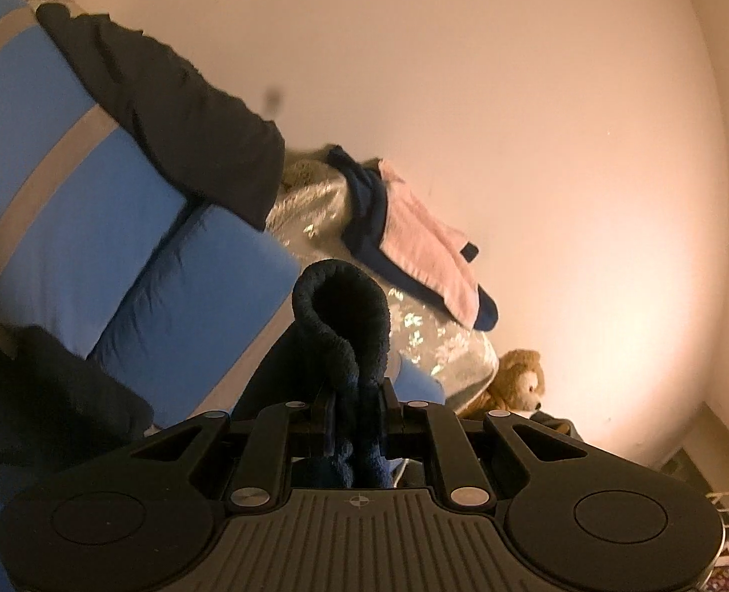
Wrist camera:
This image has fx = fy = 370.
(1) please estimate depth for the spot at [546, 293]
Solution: Estimated at 108.4 centimetres.
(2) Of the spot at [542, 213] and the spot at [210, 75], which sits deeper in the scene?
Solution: That would be the spot at [542, 213].
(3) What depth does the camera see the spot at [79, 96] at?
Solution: 29.9 centimetres.
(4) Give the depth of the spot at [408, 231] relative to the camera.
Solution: About 63.8 centimetres.
